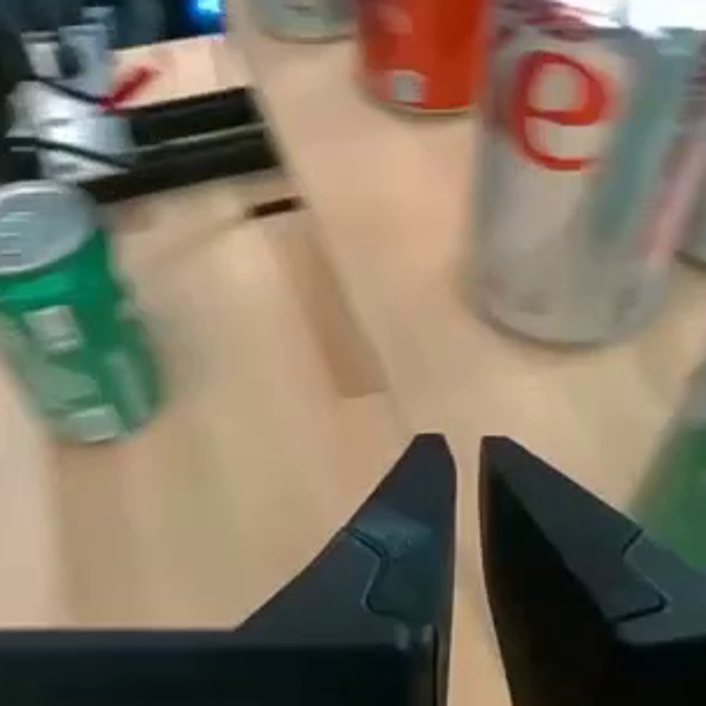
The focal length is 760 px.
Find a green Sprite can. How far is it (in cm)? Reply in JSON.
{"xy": [47, 292], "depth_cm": 29.5}
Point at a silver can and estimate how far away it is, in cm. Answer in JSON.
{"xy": [627, 22], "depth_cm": 15.8}
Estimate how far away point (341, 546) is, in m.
0.072
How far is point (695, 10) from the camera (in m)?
0.157
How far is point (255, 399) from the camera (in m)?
0.400
